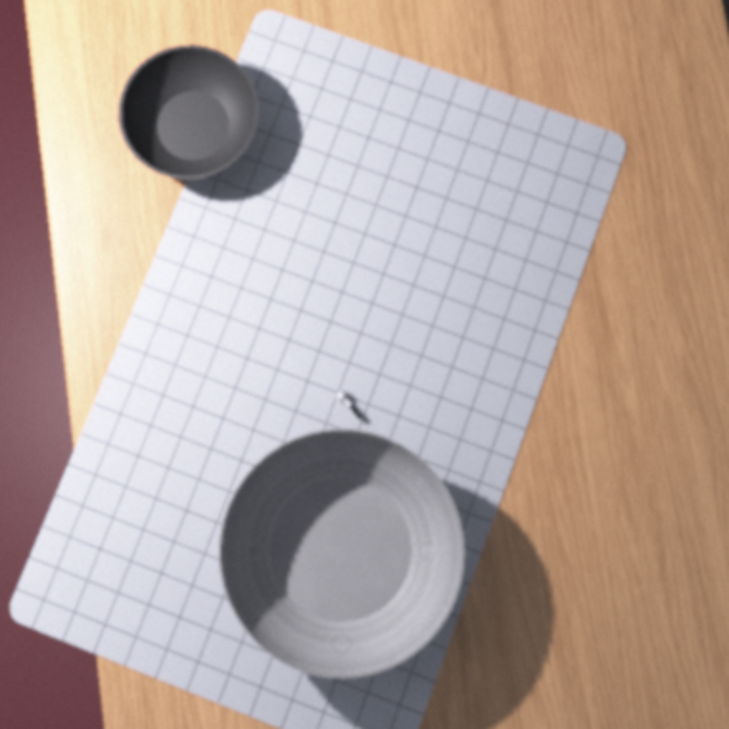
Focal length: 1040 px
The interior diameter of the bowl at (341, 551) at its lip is 0.178 m.
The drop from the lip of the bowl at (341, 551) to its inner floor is 0.048 m.
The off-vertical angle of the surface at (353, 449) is 38°.
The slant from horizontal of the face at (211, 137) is 1°.
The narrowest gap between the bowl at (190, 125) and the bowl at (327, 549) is 0.222 m.
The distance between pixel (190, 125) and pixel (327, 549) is 0.366 m.
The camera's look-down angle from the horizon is 81°.
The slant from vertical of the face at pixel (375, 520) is 90°.
